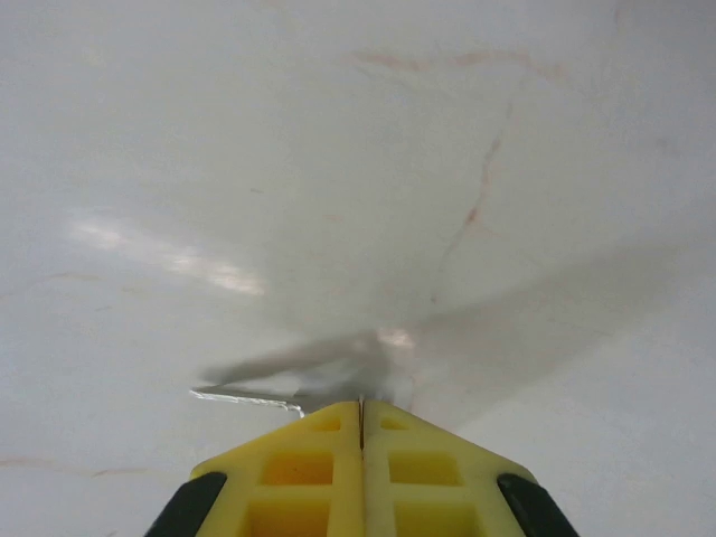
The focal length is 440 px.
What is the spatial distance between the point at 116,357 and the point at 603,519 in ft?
0.510

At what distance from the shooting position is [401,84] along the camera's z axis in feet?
0.308

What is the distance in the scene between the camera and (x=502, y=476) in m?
0.063

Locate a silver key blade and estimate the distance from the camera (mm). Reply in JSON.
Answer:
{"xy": [241, 396], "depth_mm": 123}

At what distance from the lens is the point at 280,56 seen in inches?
3.63

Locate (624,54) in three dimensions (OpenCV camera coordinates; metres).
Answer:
(0.056, -0.045, 0.091)

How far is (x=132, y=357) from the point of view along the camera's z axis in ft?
0.390

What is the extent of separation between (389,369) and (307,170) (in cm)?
5.7

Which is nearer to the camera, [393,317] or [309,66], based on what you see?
[309,66]

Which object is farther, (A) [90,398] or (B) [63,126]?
(A) [90,398]

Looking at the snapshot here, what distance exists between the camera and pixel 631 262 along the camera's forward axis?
0.353ft

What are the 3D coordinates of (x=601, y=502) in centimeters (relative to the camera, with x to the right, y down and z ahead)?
(7.7, 7.3, 13.6)

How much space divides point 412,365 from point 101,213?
0.285ft

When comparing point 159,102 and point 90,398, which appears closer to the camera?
point 159,102

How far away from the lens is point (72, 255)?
109 mm

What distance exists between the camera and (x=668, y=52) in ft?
0.299

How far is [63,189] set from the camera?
0.103 metres

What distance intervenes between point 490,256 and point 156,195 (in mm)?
81
